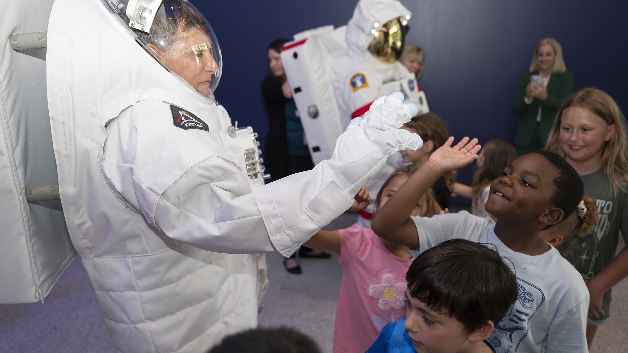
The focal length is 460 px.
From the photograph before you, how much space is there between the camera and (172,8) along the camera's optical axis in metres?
1.13

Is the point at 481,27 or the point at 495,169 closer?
the point at 495,169

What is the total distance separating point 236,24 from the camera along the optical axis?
163 inches

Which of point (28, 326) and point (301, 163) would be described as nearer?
point (28, 326)

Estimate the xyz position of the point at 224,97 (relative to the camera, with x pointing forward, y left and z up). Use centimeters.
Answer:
(433, 84, 74)

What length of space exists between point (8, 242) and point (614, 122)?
6.12 ft

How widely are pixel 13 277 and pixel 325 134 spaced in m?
1.95

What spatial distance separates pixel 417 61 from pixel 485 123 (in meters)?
0.92

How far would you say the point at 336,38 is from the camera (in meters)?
2.95

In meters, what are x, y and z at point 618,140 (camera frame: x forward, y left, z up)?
(1.56, -1.03, 0.12)

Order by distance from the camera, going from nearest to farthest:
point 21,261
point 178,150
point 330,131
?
point 178,150 < point 21,261 < point 330,131

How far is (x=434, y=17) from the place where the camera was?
4000mm

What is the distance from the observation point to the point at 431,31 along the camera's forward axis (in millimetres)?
4028

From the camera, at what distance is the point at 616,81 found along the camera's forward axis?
13.1ft

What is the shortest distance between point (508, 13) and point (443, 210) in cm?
288

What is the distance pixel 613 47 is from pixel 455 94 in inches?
53.1

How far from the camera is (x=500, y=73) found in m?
4.05

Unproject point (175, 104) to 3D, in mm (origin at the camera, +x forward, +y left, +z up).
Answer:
(1052, 317, 165)

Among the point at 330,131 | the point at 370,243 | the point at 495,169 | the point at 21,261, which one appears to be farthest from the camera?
the point at 330,131

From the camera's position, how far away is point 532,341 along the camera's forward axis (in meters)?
1.11

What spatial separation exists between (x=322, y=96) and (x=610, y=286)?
1.81 metres

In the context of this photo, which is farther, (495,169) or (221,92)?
(221,92)

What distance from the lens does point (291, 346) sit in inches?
25.3
